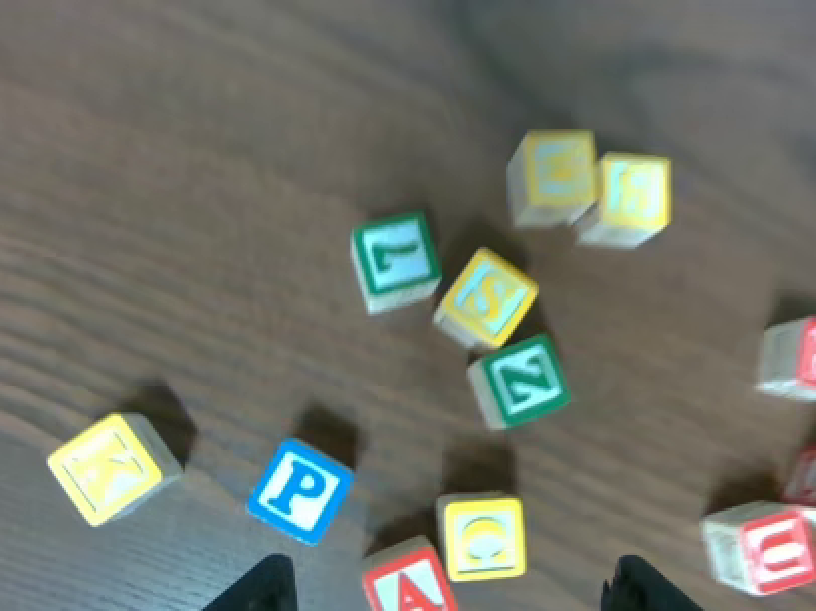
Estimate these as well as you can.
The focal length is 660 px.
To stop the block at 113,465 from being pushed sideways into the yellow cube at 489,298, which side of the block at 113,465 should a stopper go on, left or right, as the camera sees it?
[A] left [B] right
B
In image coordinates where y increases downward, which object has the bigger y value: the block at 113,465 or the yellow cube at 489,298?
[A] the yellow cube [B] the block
B
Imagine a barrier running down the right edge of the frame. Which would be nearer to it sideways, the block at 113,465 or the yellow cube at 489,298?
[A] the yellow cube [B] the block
A
